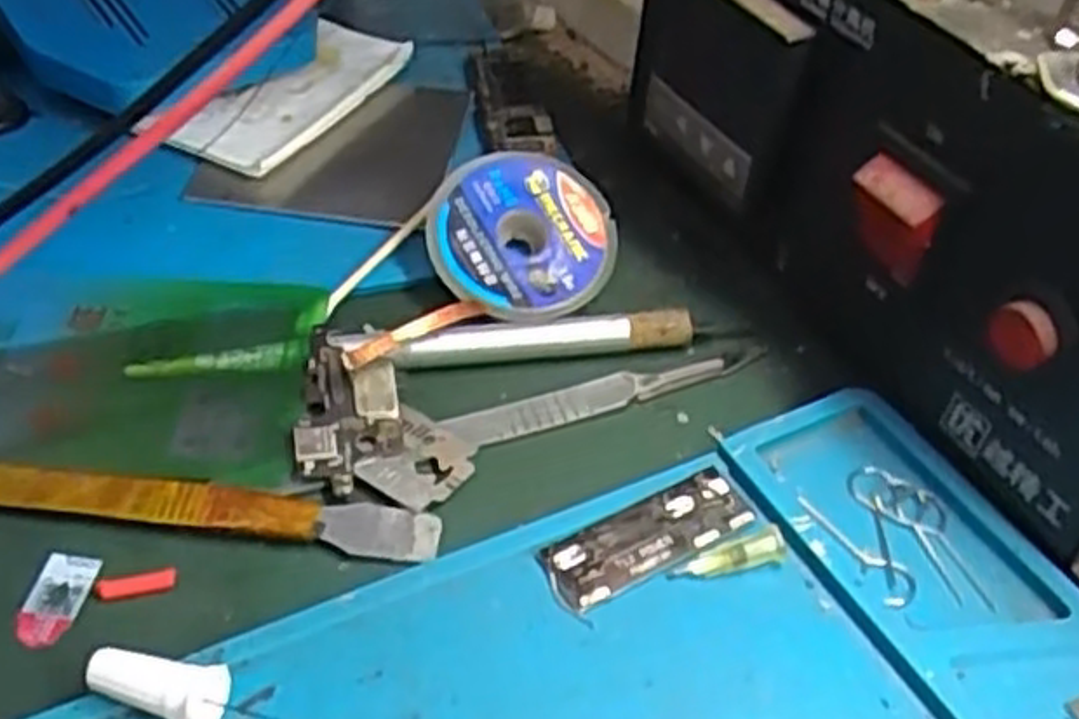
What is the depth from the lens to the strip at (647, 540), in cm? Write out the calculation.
Edges: (551, 587), (740, 493)
Actual size across the line of sight ≈ 4.2 cm
Size in pixels = √((740 - 551)² + (587 - 493)²) = 211 px
Focal length ≈ 1110 px
Depth = focal length · actual size / size in pixels = 1110 · 4.2 / 211 = 22.1 cm
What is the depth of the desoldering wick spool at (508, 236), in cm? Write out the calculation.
Edges: (425, 235), (617, 235)
Actual size across the line of sight ≈ 4.7 cm
Size in pixels = 617 - 425 = 192 px
Depth = focal length · actual size / size in pixels = 1110 · 4.7 / 192 = 27.2 cm
